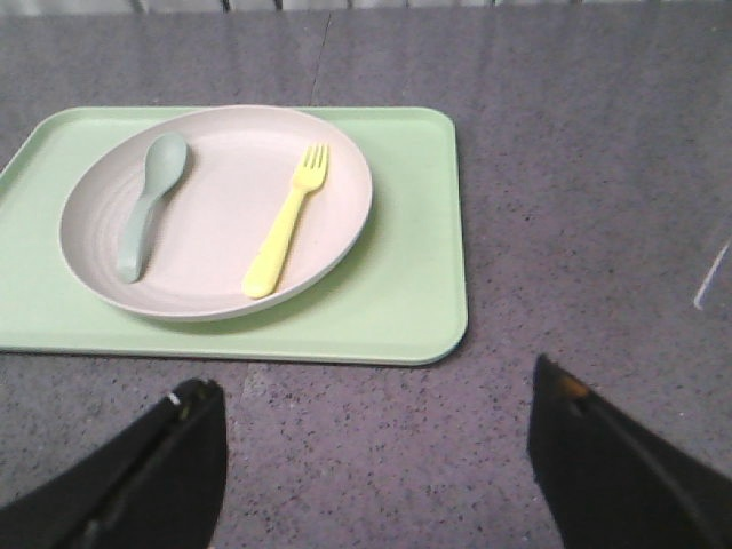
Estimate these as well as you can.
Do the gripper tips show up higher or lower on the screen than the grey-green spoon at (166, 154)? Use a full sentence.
The gripper tips are lower in the image.

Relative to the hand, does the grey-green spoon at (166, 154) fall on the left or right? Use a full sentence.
With respect to the fingers, the grey-green spoon at (166, 154) is located on the left.

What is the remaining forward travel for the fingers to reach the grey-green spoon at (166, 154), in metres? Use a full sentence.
Measured along the approach axis, the fingertips are short of the grey-green spoon at (166, 154) by 0.380 m.

